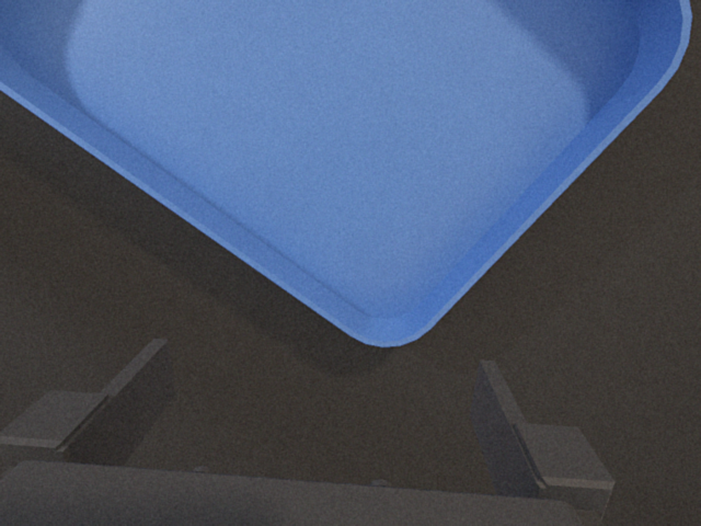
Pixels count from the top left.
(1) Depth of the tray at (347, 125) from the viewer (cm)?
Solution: Roughly 21.6 centimetres from the viewpoint.
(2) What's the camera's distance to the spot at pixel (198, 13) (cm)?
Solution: Its depth is about 20.2 centimetres.
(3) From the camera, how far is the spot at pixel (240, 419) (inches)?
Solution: Depth: 11.5 inches.
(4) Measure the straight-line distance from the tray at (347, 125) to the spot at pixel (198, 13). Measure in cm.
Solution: Somewhere around 9.4 centimetres.
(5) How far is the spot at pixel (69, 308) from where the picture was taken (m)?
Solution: 0.268 metres.
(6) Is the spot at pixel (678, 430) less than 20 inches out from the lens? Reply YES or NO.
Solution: YES.
